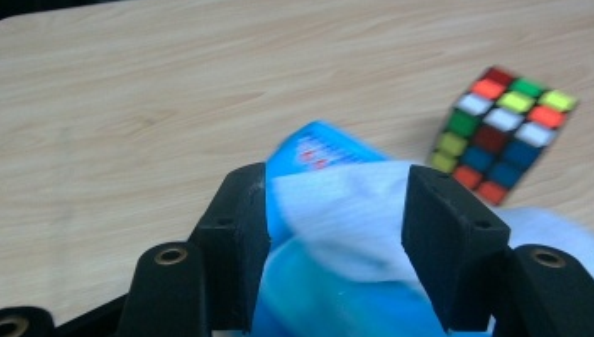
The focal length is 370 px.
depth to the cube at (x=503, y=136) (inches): 8.1
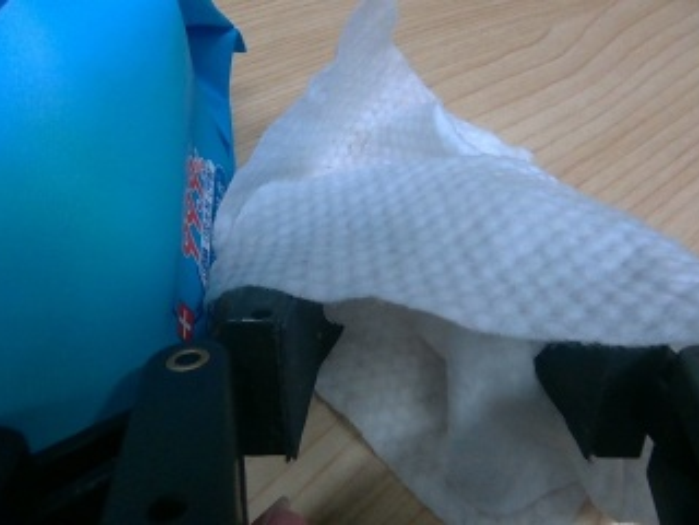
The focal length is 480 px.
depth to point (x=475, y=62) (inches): 6.3
